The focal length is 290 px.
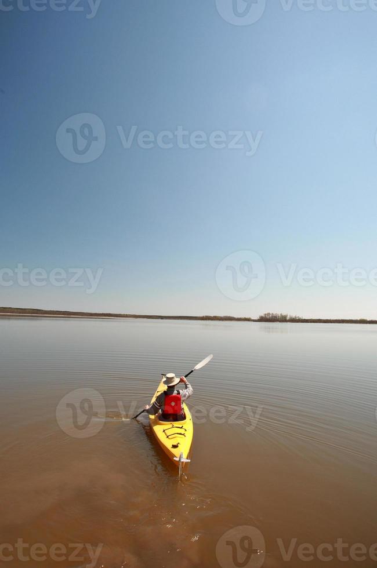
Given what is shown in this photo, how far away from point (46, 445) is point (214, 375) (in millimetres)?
9307

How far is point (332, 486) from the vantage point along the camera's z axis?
5.72 m

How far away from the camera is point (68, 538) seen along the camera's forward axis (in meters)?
4.10

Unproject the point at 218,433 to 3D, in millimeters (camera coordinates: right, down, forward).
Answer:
(839, 4114, 8109)

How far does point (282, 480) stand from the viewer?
5863mm

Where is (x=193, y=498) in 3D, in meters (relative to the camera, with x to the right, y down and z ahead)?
(0.09, 3.71, 5.08)

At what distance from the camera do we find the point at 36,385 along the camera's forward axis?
39.1 ft

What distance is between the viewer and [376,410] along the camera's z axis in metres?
10.1

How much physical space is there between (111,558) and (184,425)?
374 cm

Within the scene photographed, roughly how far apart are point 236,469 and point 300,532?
1.92m

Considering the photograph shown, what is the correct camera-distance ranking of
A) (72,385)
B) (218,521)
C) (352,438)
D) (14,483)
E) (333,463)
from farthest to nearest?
1. (72,385)
2. (352,438)
3. (333,463)
4. (14,483)
5. (218,521)

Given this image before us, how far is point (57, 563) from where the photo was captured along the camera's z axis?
12.3 ft

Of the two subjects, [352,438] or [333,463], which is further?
[352,438]

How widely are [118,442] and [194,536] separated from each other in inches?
146

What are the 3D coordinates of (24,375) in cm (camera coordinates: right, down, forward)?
(-737, 414, 1325)

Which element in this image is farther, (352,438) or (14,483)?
(352,438)

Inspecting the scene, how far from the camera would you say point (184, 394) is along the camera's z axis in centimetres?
848

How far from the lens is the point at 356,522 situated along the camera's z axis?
15.5 ft

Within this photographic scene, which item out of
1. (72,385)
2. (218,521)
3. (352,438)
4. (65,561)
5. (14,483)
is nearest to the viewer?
(65,561)

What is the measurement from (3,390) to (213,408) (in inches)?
311

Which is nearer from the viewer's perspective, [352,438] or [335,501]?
[335,501]

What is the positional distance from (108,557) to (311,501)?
3542 mm

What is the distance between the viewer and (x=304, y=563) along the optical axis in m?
3.93
